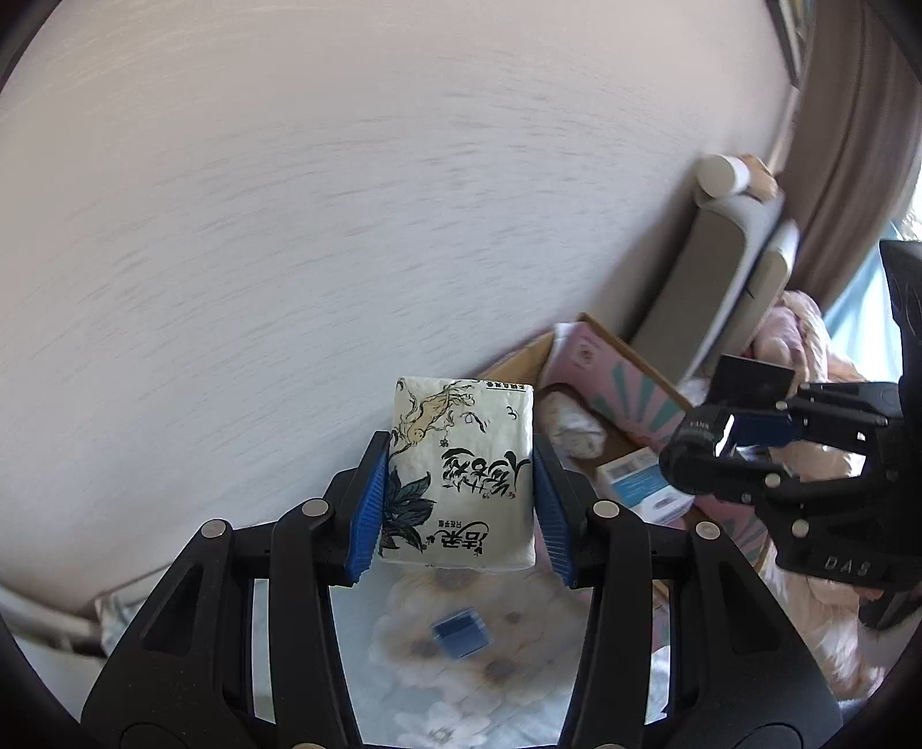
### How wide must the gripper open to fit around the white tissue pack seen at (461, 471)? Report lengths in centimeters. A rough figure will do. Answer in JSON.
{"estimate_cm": 4}

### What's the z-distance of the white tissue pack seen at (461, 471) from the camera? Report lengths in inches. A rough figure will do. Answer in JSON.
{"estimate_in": 4}

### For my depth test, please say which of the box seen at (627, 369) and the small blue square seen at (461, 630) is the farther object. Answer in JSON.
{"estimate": "box"}

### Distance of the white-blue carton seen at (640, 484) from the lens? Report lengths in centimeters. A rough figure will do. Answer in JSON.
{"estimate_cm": 27}

